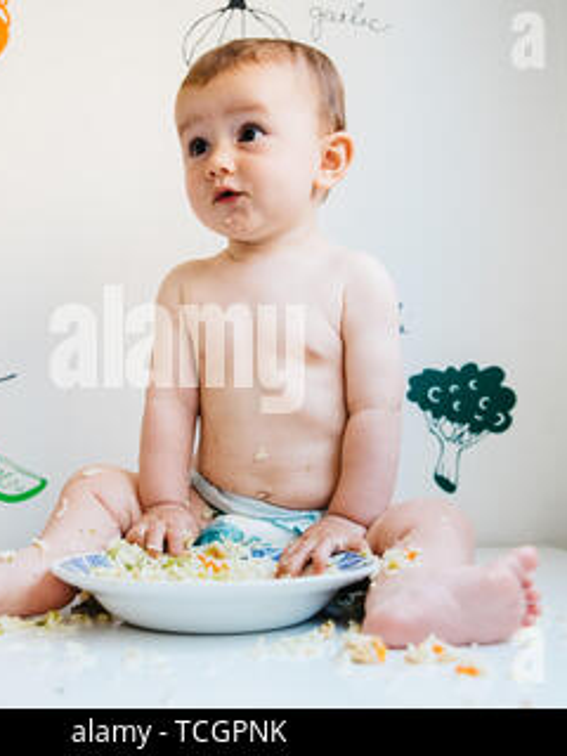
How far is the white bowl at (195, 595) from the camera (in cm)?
78.0
